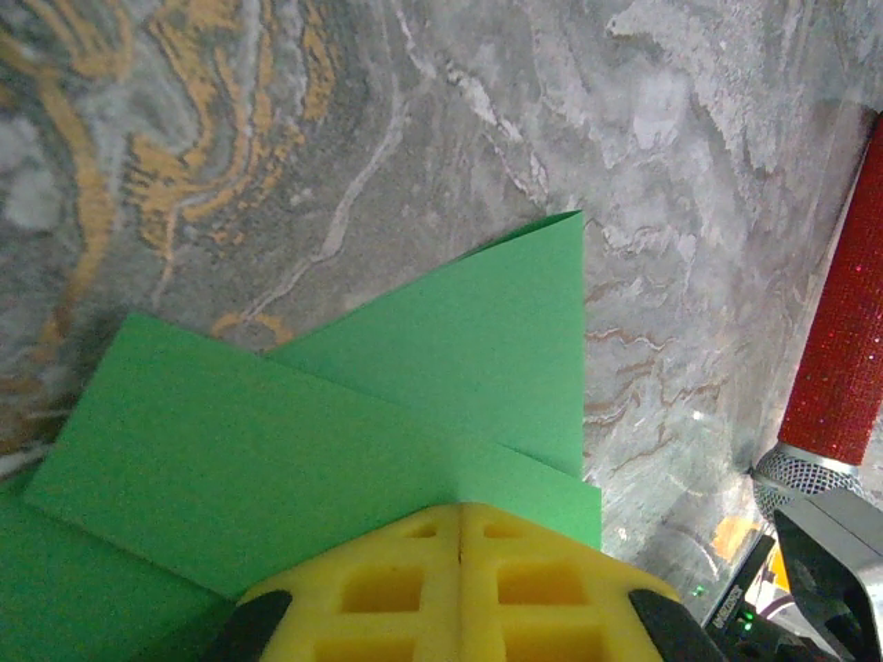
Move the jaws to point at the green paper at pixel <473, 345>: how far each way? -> 0.2 cm right; 3.5 cm up.
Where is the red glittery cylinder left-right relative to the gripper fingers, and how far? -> 19.2 cm right.
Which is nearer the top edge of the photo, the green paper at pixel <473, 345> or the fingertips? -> The green paper at pixel <473, 345>.
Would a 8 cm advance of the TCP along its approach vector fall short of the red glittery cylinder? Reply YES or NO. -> YES.
